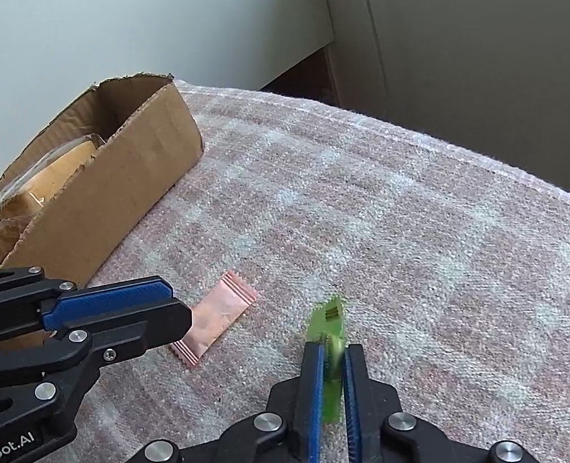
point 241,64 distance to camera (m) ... 0.52
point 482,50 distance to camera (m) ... 0.42
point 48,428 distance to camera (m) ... 0.07
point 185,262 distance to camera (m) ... 0.19
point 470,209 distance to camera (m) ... 0.16
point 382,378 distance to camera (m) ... 0.12
